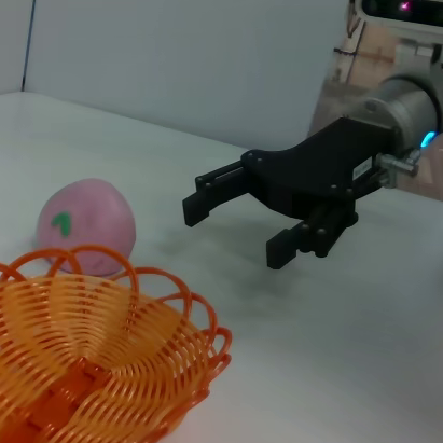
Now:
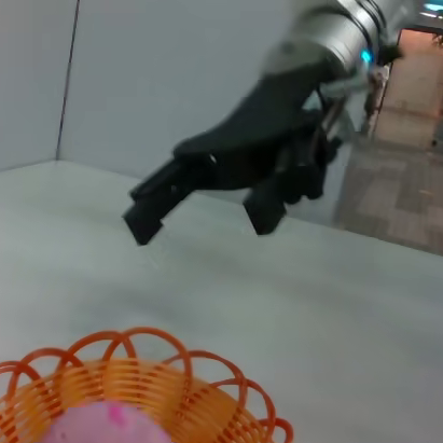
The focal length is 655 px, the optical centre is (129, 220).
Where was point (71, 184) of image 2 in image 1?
[34, 117]
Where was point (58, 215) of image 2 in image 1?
[18, 145]
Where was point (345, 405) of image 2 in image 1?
[295, 325]
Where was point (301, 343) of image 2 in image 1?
[256, 268]
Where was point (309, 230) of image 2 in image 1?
hidden
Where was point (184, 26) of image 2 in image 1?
out of view
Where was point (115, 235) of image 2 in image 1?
[76, 166]
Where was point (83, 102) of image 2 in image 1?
[47, 33]
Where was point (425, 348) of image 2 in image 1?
[379, 275]
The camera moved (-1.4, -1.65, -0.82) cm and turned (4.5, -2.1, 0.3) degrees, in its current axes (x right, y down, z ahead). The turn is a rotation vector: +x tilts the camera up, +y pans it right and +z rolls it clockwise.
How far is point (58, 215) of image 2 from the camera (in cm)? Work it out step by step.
Match in image 1: (18, 145)
Lens distortion: small
With the camera's turn undone = (18, 145) rotated by (-4.5, 2.1, -0.3) degrees = (43, 198)
Parallax in y = 198 - 215 = -17 px
Pixels from centre = 198 - 220 = -22 px
Depth = (focal length * move down - pixels from centre * move ahead) / parallax = (655 * (-1.65) - (-22) * (-0.82)) / (-17) = (-1080.75 - 18.04) / (-17) = -1098.79 / (-17) = 64.6 cm
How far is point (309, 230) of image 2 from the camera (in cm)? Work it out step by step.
Match in image 1: hidden, so can't triangulate
Depth by eye ~ 75.2 cm
